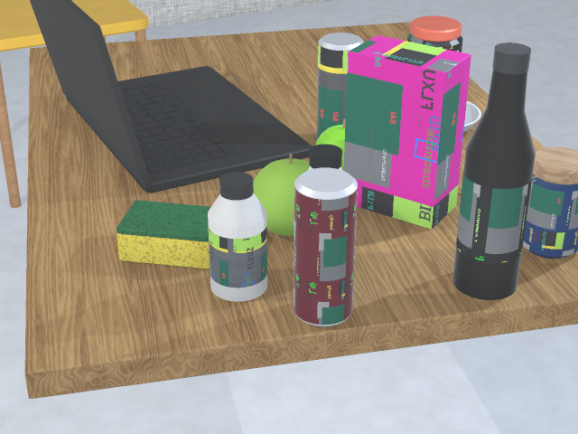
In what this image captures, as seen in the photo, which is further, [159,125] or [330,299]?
[159,125]

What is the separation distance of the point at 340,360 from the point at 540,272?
43.99 inches

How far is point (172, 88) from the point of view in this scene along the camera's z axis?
1.320 metres

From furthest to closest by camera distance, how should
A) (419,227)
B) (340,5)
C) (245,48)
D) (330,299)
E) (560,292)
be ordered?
(340,5), (245,48), (419,227), (560,292), (330,299)

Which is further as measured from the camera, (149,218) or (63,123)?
(63,123)

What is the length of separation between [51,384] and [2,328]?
1370 mm

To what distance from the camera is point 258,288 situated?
2.945ft

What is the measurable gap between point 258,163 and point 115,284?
27.6 centimetres

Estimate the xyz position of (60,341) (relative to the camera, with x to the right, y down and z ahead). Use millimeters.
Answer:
(-196, 107, 840)

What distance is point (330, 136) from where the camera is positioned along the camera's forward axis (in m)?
1.082

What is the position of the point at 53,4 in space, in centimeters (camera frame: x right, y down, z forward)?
(-26.5, -23.8, 109.9)

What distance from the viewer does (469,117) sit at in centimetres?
123.4

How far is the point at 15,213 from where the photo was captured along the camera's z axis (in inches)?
100.87

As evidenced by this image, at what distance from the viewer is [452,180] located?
1.024 m

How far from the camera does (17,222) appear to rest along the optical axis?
8.268 ft

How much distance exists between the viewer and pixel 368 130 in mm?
1004

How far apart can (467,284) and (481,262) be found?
1.17 inches
